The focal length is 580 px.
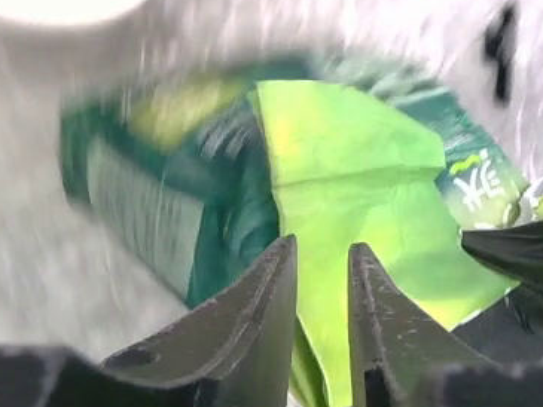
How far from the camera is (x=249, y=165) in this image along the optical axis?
0.722 feet

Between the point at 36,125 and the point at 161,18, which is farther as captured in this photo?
the point at 161,18

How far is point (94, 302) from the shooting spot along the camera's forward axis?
338 mm

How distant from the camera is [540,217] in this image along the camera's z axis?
313mm

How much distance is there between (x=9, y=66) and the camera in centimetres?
31.7

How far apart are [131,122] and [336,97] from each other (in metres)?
0.096

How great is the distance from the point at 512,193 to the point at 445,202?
2.22 inches

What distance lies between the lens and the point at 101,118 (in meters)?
0.292

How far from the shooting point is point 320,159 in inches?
8.65

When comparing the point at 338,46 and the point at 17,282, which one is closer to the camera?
the point at 17,282

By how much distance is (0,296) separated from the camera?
314 mm

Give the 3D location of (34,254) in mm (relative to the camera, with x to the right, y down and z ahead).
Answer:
(-122, 26, 323)

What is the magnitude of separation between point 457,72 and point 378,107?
0.959ft

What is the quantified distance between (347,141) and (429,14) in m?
0.309

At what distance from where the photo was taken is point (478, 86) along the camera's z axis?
517 mm

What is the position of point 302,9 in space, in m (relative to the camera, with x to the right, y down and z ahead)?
(0.023, -0.139, 0.414)

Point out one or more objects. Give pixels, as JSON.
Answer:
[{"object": "bag", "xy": [155, 213]}]

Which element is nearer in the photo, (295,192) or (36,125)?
(295,192)
